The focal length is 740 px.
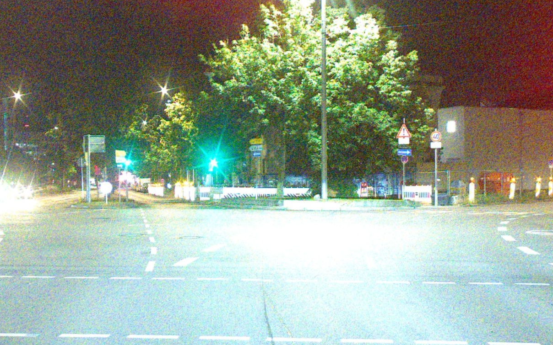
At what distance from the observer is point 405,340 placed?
713 cm

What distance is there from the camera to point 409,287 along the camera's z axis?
10695 mm

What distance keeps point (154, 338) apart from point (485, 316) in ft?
12.3

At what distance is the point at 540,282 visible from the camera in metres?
11.2

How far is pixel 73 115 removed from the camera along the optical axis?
191 feet

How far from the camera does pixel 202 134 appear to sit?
5688 cm

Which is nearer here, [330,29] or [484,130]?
[330,29]

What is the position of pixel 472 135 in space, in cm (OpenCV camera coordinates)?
(1992, -364, 7548)

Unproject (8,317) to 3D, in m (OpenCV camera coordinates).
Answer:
(-3.00, 1.55, 8.21)

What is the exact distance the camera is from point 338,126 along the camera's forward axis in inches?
1806

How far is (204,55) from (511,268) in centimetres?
3393

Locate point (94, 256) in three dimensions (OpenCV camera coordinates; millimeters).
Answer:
(-3738, 1634, 15113)

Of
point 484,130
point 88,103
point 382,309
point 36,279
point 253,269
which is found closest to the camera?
point 382,309

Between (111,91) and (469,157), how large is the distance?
121 ft

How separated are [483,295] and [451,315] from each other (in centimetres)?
161

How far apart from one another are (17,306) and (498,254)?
382 inches

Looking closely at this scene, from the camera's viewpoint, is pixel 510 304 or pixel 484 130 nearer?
pixel 510 304

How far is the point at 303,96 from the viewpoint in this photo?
40695 millimetres

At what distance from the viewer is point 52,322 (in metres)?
8.00

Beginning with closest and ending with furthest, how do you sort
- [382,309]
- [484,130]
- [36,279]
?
[382,309] → [36,279] → [484,130]

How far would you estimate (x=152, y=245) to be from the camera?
1752cm

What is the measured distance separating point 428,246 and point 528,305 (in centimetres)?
755

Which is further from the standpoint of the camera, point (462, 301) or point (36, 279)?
point (36, 279)
